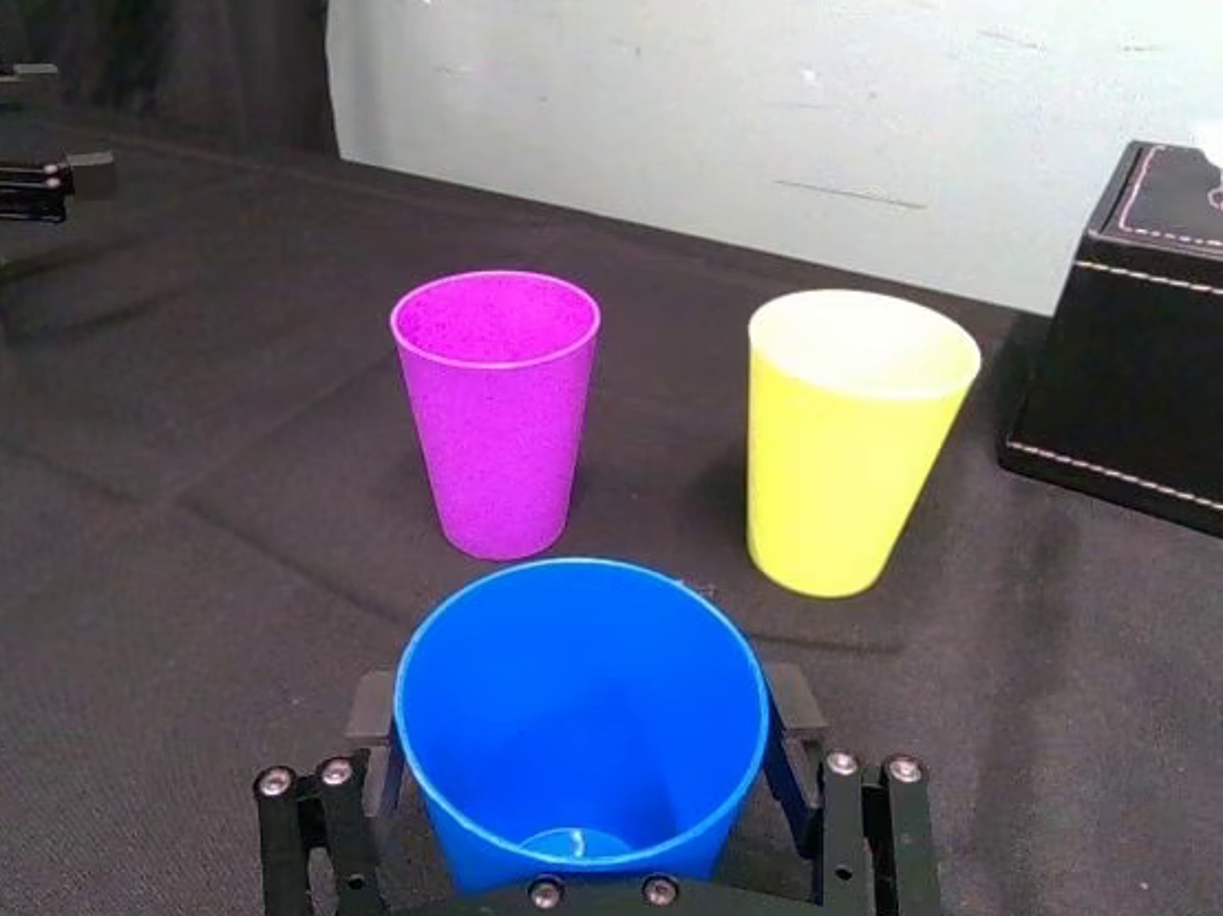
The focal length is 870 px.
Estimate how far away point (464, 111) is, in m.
0.91
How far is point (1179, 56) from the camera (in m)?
0.55
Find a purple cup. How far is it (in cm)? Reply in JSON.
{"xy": [495, 345], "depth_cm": 30.3}
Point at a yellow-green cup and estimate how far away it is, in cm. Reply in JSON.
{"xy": [817, 495], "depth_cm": 25.2}
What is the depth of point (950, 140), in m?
0.65
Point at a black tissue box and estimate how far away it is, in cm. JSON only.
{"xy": [1122, 411], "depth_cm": 29.6}
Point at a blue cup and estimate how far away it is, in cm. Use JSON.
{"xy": [583, 700], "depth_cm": 18.5}
